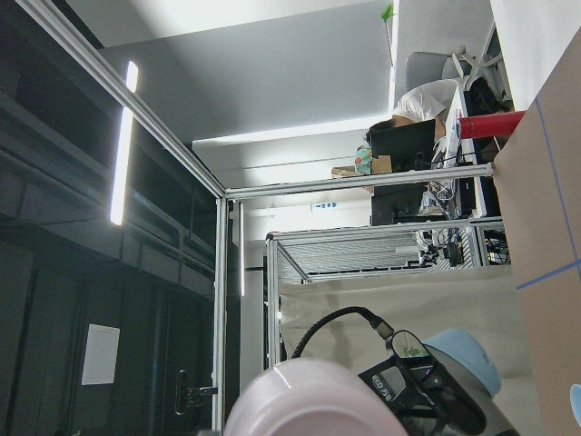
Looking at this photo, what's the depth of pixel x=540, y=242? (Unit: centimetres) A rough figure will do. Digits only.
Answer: 105
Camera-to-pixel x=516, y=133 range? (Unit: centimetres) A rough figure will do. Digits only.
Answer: 114
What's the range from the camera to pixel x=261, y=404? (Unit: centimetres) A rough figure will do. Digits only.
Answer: 20
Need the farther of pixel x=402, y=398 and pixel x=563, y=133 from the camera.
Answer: pixel x=563, y=133
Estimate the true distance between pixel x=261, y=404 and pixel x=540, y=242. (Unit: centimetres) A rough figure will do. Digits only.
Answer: 106
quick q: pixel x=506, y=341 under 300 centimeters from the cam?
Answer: yes
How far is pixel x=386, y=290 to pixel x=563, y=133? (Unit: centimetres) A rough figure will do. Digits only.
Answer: 112
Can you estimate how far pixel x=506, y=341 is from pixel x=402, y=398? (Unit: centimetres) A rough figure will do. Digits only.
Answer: 162
